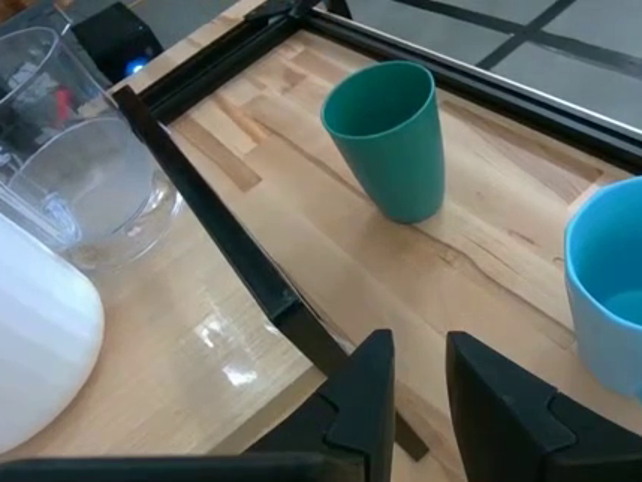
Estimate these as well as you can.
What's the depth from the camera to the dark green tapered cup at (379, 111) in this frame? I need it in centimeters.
Maybe 36.4 centimeters.
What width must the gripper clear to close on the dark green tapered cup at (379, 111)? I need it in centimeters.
Something like 6.8 centimeters.
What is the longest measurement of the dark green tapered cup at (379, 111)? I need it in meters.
I make the dark green tapered cup at (379, 111) about 0.111 meters.
